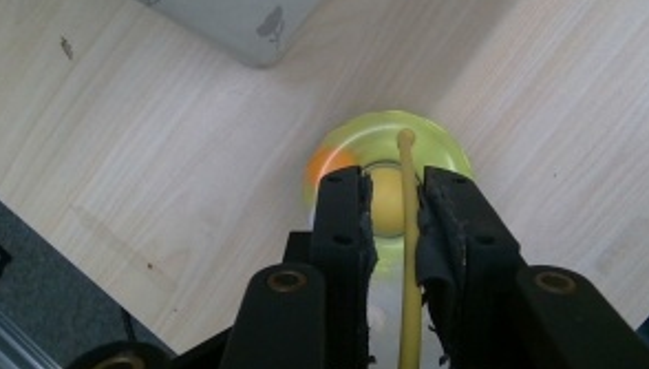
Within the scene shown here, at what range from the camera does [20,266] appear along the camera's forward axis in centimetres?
107.2

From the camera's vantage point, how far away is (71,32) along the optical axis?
1.045 feet

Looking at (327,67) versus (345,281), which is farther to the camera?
(327,67)

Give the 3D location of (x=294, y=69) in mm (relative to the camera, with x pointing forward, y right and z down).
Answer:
(292, -18, -69)

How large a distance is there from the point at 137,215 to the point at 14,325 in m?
0.992

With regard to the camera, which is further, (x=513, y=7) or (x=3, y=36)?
(x=3, y=36)

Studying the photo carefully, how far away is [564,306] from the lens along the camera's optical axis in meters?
0.064

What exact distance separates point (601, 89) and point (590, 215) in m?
0.071

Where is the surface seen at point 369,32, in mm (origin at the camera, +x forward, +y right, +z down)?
(282, 27, -90)

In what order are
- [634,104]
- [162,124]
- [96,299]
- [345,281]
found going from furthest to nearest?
1. [96,299]
2. [162,124]
3. [634,104]
4. [345,281]

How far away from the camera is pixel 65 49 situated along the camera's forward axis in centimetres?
32.0

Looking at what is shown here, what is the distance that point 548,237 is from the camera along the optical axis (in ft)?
0.882

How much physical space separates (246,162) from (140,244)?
3.52 inches

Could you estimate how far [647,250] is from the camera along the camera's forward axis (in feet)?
0.849

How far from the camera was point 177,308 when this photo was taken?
314 millimetres

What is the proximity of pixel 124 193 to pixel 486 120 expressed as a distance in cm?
23.1

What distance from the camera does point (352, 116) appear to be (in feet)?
0.940
